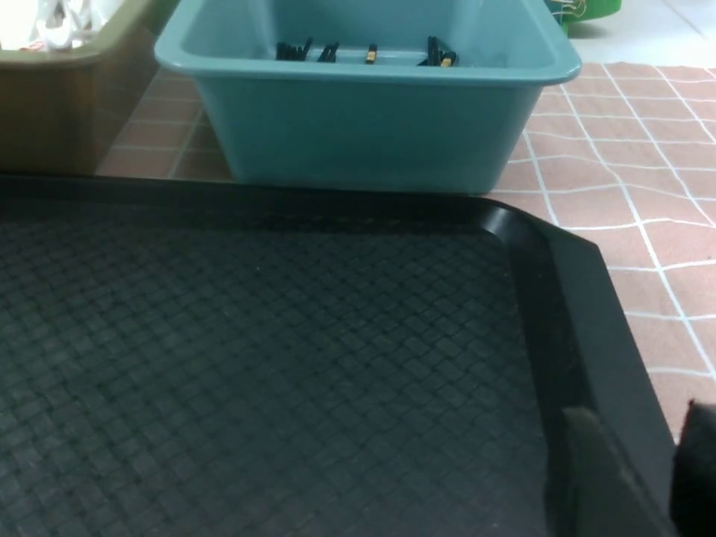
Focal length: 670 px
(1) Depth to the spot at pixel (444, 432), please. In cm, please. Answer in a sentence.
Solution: The spot at pixel (444, 432) has a depth from the camera of 27.3 cm.
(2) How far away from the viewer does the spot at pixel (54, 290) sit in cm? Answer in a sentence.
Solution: The spot at pixel (54, 290) appears at a camera distance of 33.8 cm.
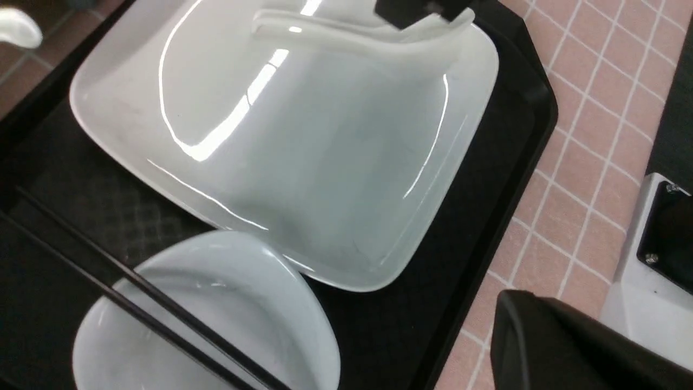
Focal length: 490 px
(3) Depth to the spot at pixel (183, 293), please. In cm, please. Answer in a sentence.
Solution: The spot at pixel (183, 293) has a depth from the camera of 28.1 cm.
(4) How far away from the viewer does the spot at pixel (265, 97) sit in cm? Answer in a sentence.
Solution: The spot at pixel (265, 97) appears at a camera distance of 33.3 cm.
